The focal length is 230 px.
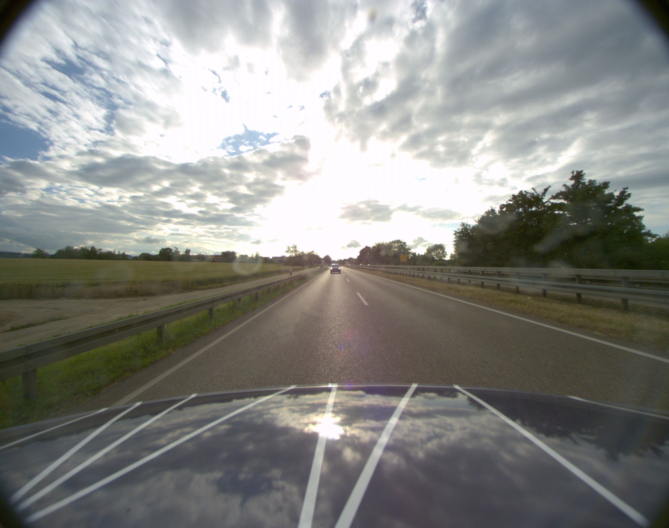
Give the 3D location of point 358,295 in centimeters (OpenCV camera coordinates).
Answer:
(119, 149, 1227)

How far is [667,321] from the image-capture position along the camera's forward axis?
6138mm

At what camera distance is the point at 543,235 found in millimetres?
24770

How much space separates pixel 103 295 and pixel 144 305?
5.09 meters

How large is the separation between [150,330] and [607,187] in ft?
101

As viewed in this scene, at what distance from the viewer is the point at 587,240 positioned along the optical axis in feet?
62.2

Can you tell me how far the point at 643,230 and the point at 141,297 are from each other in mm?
35933

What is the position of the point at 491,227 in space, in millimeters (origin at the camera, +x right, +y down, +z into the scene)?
(20785, -5173, 31396)

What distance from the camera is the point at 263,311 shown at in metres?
8.59

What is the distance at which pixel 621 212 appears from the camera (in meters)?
19.5

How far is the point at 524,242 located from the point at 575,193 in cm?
677

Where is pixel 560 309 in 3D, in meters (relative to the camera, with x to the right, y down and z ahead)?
(7.39, 1.40, 7.74)

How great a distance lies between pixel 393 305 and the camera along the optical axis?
29.6 feet

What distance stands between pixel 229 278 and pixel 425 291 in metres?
23.2

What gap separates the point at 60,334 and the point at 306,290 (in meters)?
10.5

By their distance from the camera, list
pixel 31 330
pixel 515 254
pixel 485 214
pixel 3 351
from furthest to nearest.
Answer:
pixel 485 214 → pixel 515 254 → pixel 31 330 → pixel 3 351

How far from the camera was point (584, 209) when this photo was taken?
18.2 m

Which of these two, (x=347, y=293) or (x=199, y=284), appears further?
(x=199, y=284)

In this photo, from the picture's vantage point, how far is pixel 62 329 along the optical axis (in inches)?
364

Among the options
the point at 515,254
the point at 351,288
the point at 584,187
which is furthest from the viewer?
the point at 515,254

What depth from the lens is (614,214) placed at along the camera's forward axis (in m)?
18.6

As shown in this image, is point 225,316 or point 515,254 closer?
point 225,316

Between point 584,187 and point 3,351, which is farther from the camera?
point 584,187
